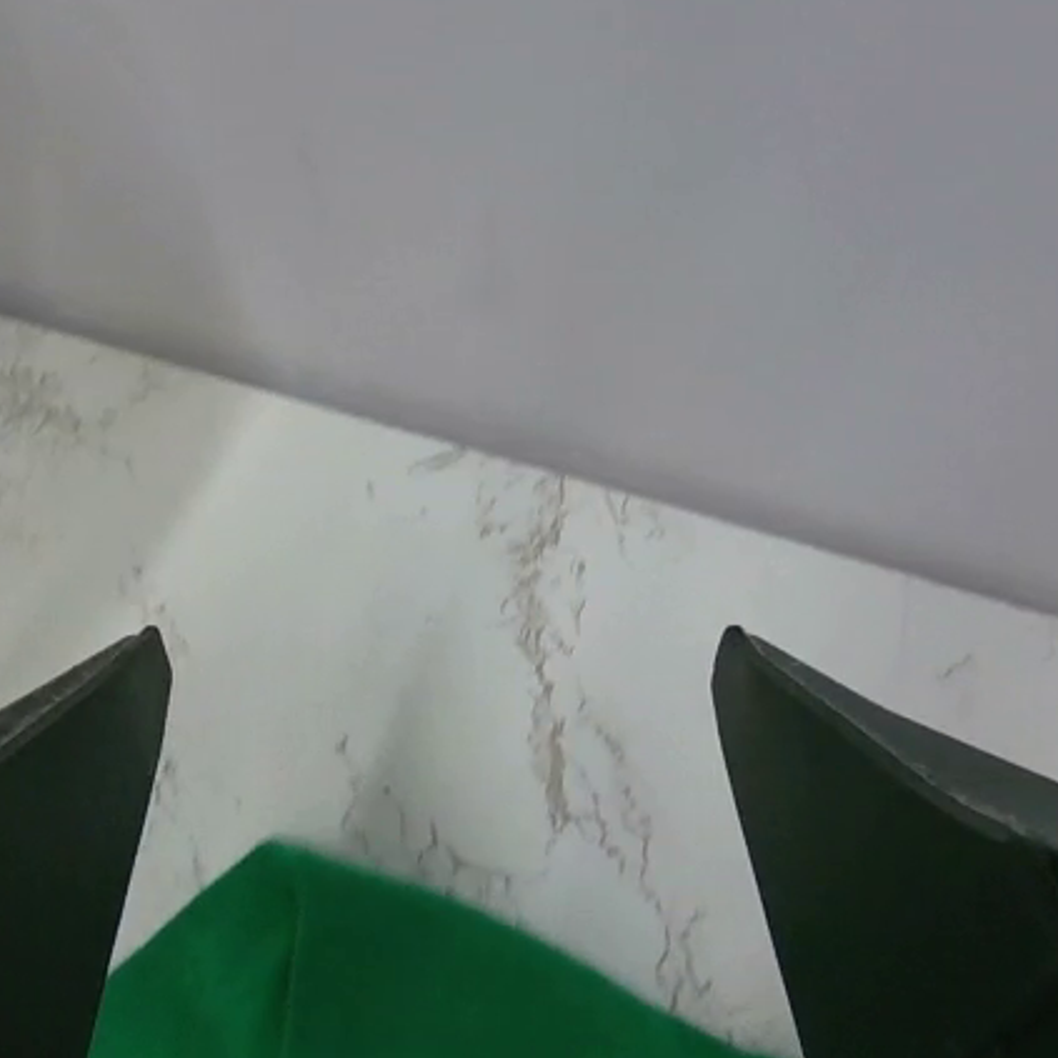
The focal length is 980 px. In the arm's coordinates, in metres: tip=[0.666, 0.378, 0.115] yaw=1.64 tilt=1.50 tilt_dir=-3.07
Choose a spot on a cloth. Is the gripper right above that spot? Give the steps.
Cloth: at (318, 989)
Going straight down, the gripper lands at: (425, 857)
Offset right in the image ≈ -0.022 m
Offset up in the image ≈ -0.029 m
Image right, in the arm's axes = (cos(yaw), sin(yaw)) = (cos(1.64), sin(1.64)) = (-0.069, 0.998)
Image up, in the arm's axes = (-sin(yaw), cos(yaw)) = (-0.998, -0.069)
Move = offset right × image right + offset up × image up = -0.022 × (-0.069, 0.998) + (-0.029) × (-0.998, -0.069) = (0.030, -0.020) m
New position = tip + move = (0.666, 0.378) + (0.030, -0.020) = (0.696, 0.358) m
Distance to move = √(0.030² + (-0.020)²) = 0.036 m
Lined up (within 0.02 m)? 0.036 ≥ 0.02, so no
